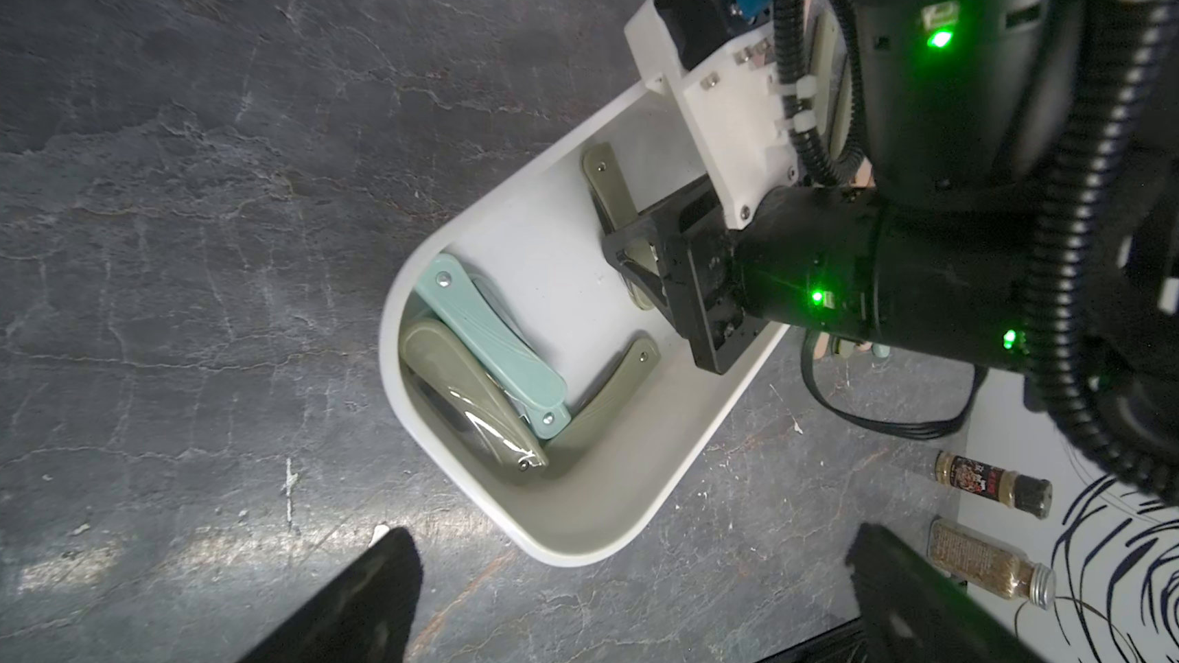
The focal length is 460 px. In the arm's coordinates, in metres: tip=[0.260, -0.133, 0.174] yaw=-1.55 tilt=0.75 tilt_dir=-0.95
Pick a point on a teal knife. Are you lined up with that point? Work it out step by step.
Teal knife: pixel (490, 347)
Going straight down, the gripper lands at: (440, 384)
Error right in the image ≈ 0.023 m
Error up in the image ≈ 0.013 m
Image right, in the arm's axes = (cos(yaw), sin(yaw)) = (cos(-1.55), sin(-1.55)) = (0.021, -1.000)
Image up, in the arm's axes = (-sin(yaw), cos(yaw)) = (1.000, 0.021)
Move = error right × image right + error up × image up = 0.023 × (0.021, -1.000) + 0.013 × (1.000, 0.021) = (0.013, -0.023) m
Target = tip + move = (0.260, -0.133) + (0.013, -0.023) = (0.273, -0.156) m
Distance to move = √(0.013² + (-0.023)²) = 0.026 m
Lined up (within 0.02 m)? 0.026 ≥ 0.02, so no
